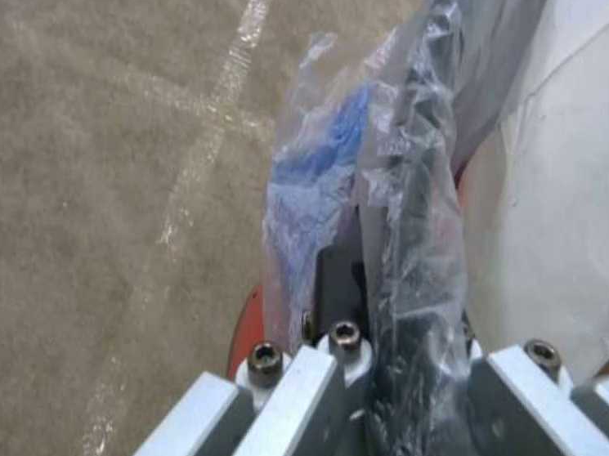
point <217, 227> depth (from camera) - 22 inches
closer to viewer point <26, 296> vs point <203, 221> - point <26, 296>
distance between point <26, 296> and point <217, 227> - 9 inches
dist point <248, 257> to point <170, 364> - 6 inches
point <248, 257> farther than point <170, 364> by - 3 inches
